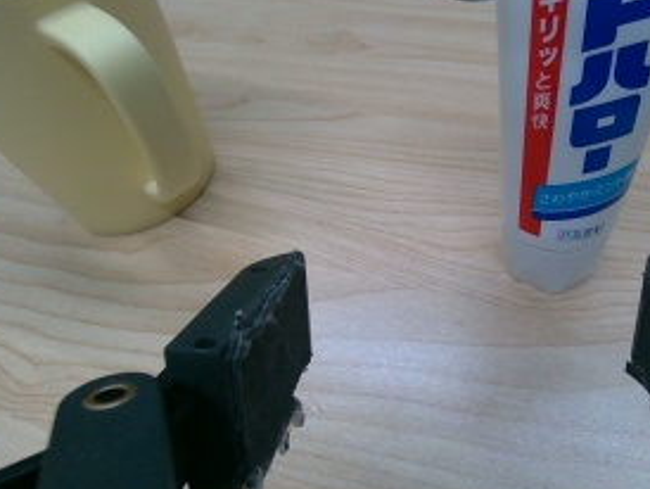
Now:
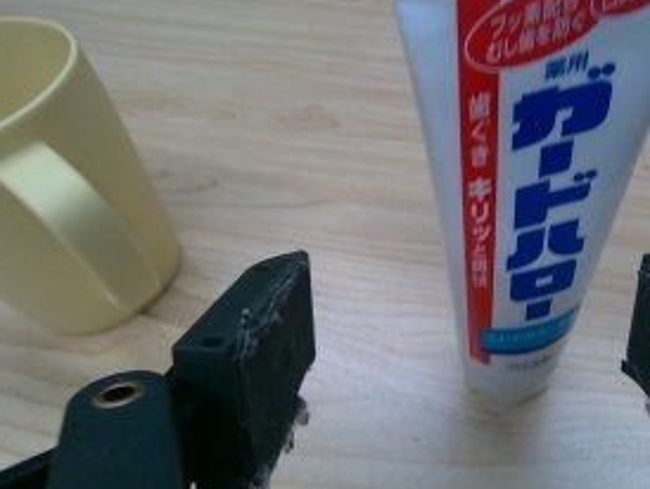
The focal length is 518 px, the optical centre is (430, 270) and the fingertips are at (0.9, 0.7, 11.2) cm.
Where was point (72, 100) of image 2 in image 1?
out of view
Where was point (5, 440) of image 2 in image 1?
[46, 327]
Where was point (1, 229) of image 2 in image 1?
[46, 97]
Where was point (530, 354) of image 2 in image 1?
[583, 220]
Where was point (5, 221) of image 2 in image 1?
[51, 89]
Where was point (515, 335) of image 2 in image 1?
[571, 194]
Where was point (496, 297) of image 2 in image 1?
[556, 143]
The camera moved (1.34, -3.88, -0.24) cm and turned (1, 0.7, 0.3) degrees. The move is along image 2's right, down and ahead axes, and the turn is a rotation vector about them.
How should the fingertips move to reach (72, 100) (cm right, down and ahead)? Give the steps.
In image 1: out of view, so can't triangulate
Estimated depth ~ 16.6 cm
Right of the camera = (x - centre x) * depth / focal length = (72 - 430) * 16.6 / 518 = -11.5 cm
Down from the camera = (y - centre y) * depth / focal length = (100 - 270) * 16.6 / 518 = -5.4 cm
Offset = (right, down, depth) - fingertips = (-11.5, -5.4, 16.6) - (0.9, 0.7, 11.2) = (-12.4, -6.1, 5.4) cm
Between the fingers? no
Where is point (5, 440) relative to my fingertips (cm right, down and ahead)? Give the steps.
In image 1: (46, 327)
Lens distortion: small
Without the rotation = (46, 327) rotated by (-1, -0.7, -0.3) degrees = (36, 339)
Shift in y = 339 - 440 = -101 px
Pixels from centre = 339 - 270 = 69 px
Depth = (focal length * move down - pixels from centre * move ahead) / shift = (518 * (-3.88) - 69 * (-0.24)) / (-101) = (-2009.84 - (-16.56)) / (-101) = -1993.28 / (-101) = 19.7 cm
Right of the camera ~ -16.4 cm
Down from the camera ~ 6.6 cm
Offset = (right, down, depth) - fingertips = (-16.4, 6.6, 19.7) - (0.9, 0.7, 11.2) = (-17.3, 5.9, 8.5) cm
Between the fingers? no
